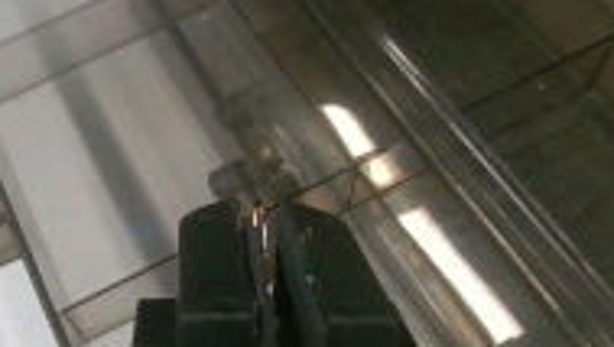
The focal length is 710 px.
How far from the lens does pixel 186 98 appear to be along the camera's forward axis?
262 mm

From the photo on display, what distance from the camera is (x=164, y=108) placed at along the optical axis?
0.259m

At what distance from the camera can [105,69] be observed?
26.8 cm

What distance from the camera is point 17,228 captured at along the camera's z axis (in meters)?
0.129

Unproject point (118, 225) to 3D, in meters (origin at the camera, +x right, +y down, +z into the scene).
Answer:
(-0.064, 0.017, 0.231)

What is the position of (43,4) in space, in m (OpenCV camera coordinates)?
(-0.109, -0.070, 0.284)

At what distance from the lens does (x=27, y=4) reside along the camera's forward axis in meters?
0.284

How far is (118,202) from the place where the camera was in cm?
23.6

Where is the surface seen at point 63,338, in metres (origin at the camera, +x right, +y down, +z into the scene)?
(-0.041, 0.028, 0.113)

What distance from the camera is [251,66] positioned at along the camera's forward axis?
177 mm

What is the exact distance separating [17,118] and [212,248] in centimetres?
19.0

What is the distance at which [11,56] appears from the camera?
6.41 inches

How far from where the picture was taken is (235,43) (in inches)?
7.08
